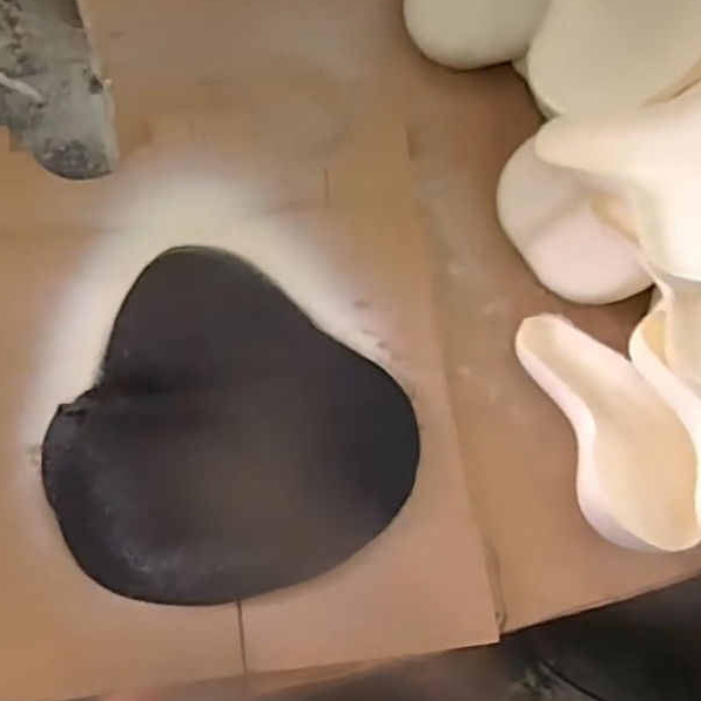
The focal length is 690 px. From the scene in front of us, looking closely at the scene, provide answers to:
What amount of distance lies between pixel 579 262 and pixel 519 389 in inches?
5.48

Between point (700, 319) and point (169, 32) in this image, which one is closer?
point (700, 319)

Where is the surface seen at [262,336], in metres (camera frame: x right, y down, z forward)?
(-0.089, -0.011, 0.694)

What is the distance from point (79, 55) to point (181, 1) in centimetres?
14.0

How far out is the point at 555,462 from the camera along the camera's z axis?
708 mm

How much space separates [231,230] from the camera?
77.7 cm

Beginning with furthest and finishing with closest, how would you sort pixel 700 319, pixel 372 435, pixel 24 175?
pixel 24 175, pixel 372 435, pixel 700 319

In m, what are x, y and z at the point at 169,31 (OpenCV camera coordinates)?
(-0.212, -0.365, 0.841)

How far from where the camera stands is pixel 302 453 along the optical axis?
67.5 cm

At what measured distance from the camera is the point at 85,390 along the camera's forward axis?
27.59 inches

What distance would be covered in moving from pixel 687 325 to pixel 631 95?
0.22 meters

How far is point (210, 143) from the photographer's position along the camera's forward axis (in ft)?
2.65

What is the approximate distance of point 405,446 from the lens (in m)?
0.69

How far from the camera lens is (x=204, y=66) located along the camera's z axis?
872 millimetres

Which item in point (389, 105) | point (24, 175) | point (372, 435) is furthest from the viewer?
point (389, 105)

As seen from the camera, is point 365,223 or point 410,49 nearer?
point 365,223

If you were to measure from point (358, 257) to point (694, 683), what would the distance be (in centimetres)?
102.7

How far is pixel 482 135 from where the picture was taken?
2.791ft

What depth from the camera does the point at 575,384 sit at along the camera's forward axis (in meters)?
0.68

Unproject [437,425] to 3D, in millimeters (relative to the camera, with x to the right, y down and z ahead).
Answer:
(87, 80, 708)

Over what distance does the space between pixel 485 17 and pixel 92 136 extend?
46.8cm

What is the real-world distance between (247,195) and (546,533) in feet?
1.59

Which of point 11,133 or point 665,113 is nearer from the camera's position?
point 665,113
